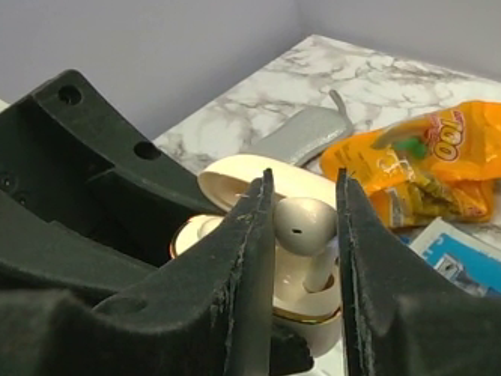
claw tip to the charging case at 313,313 distance (mm): 35
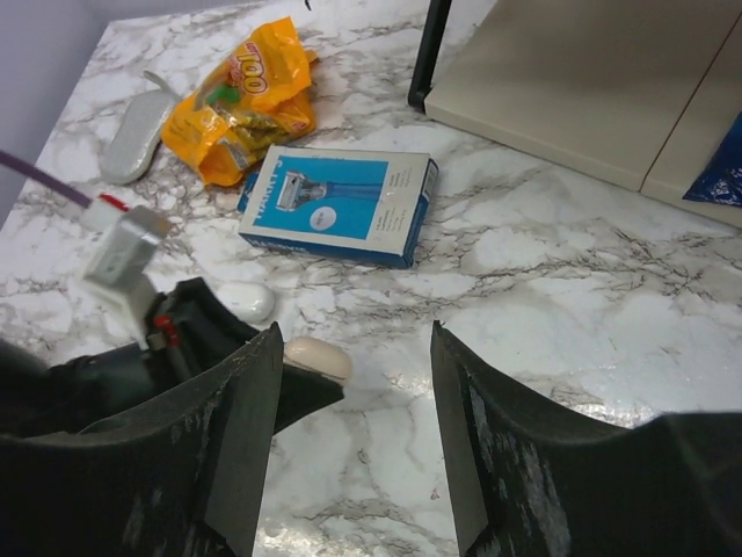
claw tip to the blue box at 320,202 distance (mm): 346
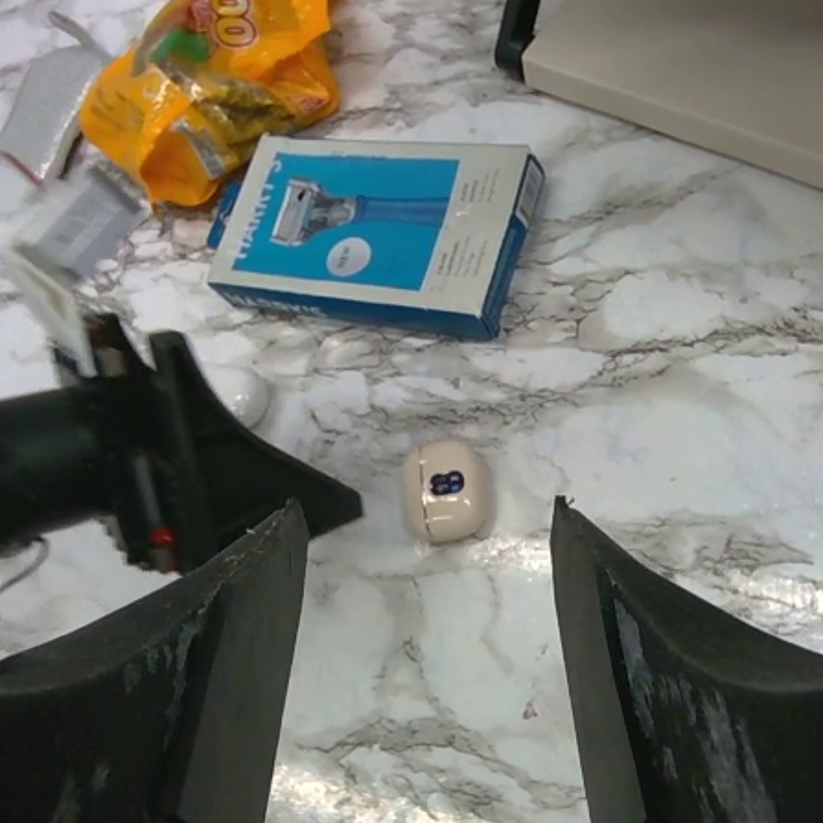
claw tip to the blue box at 347,231 distance (mm): 336
